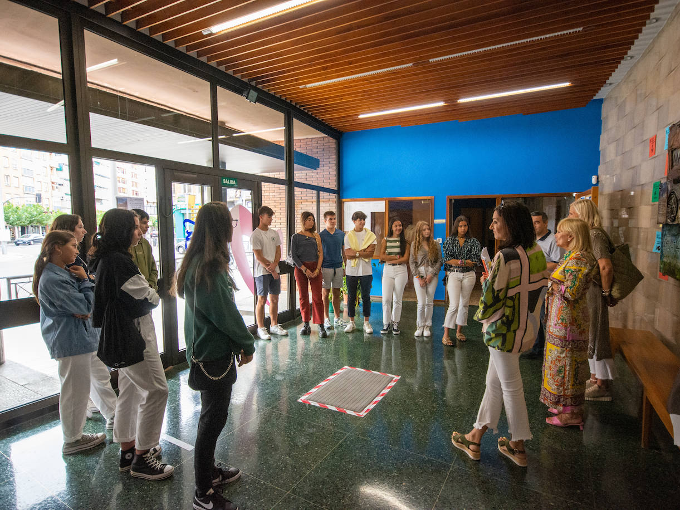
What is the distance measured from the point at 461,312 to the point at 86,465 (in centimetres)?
415

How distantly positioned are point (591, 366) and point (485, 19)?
3.39 meters

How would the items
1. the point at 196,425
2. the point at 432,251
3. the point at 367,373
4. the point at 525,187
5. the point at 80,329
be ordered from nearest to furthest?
the point at 80,329 < the point at 196,425 < the point at 367,373 < the point at 432,251 < the point at 525,187

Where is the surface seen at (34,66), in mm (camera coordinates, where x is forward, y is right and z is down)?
(3034, -2517, -1554)

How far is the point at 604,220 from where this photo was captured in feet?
17.8

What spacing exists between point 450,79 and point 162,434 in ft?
16.8

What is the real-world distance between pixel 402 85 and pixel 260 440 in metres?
4.71

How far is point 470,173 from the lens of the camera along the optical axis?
699 cm

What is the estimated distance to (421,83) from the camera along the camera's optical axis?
16.8ft

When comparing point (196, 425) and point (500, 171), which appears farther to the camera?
point (500, 171)

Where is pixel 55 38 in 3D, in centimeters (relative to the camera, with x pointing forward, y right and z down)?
(309, -238, -181)

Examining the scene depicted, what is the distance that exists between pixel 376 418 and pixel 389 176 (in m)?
5.46

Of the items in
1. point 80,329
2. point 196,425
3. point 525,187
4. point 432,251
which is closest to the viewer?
point 80,329

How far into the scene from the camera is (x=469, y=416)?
303 cm

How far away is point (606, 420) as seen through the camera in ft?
9.81

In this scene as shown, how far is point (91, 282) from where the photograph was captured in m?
2.64

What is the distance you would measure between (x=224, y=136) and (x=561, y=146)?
5.51 metres

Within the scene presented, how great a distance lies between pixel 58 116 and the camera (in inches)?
122

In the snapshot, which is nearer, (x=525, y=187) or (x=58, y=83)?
(x=58, y=83)

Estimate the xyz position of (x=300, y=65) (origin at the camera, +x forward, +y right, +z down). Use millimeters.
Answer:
(4586, -490, -2325)

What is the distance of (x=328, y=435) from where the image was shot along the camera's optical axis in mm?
2770

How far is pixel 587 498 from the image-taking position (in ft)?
6.99

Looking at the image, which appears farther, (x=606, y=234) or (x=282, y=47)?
(x=282, y=47)
